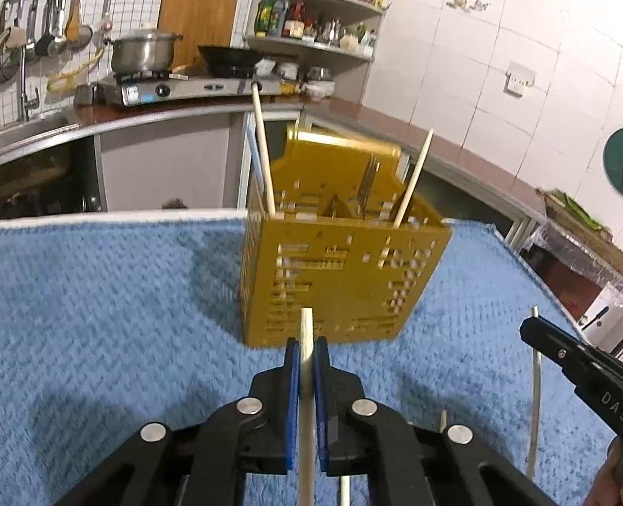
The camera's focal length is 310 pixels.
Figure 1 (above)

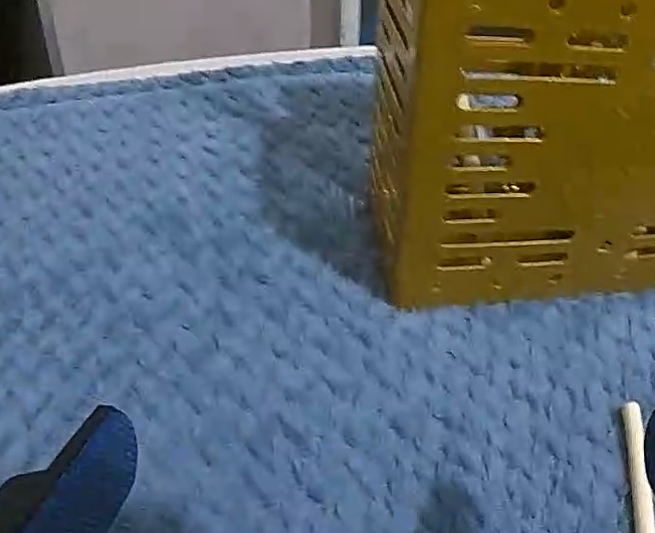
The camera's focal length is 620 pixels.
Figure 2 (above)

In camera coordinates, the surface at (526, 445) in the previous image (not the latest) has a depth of 8 inches.
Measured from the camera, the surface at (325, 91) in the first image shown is 65 inches away.
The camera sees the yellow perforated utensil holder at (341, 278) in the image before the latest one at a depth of 9 inches.
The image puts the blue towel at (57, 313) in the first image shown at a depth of 8 inches.
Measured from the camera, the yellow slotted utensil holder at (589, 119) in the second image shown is 7 inches away.
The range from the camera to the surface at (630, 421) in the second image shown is 7 inches.
